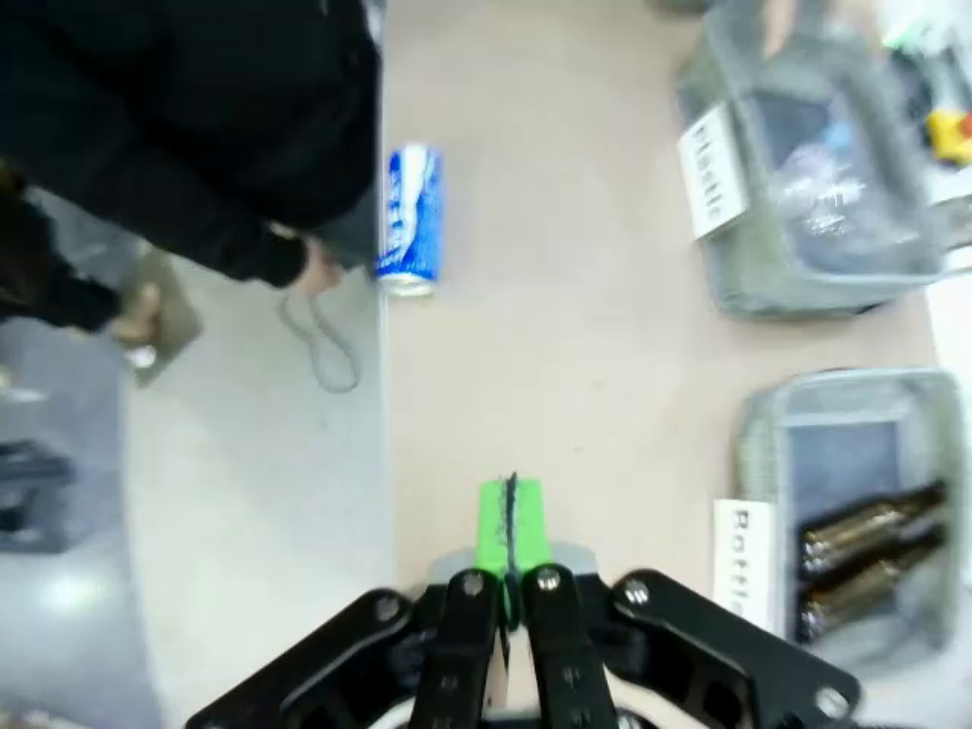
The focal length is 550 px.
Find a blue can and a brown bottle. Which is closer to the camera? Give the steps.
Blue can: pixel (410, 254), depth ≈ 45.8 cm
Brown bottle: pixel (836, 606), depth ≈ 39.0 cm
Comparison: 39.0 < 45.8
Answer: brown bottle
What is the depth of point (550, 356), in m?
0.486
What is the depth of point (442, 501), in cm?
47.5
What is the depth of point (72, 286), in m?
1.028
